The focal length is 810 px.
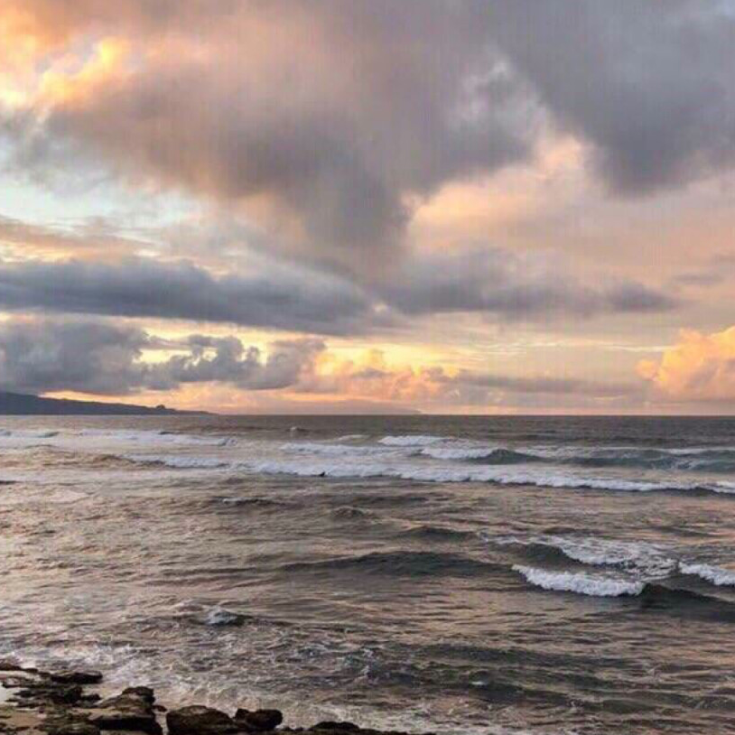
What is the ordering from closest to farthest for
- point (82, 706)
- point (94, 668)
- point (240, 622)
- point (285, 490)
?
1. point (82, 706)
2. point (94, 668)
3. point (240, 622)
4. point (285, 490)

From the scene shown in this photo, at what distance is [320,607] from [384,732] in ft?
23.4

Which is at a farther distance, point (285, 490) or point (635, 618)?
point (285, 490)

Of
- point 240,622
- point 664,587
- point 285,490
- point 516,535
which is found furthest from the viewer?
point 285,490

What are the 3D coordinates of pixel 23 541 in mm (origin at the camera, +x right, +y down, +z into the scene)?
(-10801, 5478, 25735)

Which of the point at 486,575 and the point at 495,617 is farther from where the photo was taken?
the point at 486,575

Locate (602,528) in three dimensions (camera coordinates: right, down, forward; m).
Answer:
(8.33, 5.72, 28.16)

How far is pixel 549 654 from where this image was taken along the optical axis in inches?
560

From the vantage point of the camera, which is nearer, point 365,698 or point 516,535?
point 365,698

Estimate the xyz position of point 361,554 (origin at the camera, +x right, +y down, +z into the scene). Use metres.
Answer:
(-0.16, 5.40, 23.16)

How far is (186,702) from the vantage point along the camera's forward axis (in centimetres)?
1186

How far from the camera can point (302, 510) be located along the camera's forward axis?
107 feet

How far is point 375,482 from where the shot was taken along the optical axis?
46056 millimetres

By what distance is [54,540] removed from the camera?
85.4 feet

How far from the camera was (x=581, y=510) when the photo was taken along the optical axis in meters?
33.3

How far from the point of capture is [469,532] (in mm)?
27233

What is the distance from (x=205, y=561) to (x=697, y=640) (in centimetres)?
1301

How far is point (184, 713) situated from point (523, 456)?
54652 millimetres

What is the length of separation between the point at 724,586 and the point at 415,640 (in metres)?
8.84

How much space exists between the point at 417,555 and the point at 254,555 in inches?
184

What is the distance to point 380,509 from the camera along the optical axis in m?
33.5

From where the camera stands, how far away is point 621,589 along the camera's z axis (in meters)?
18.8

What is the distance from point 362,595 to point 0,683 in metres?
8.35
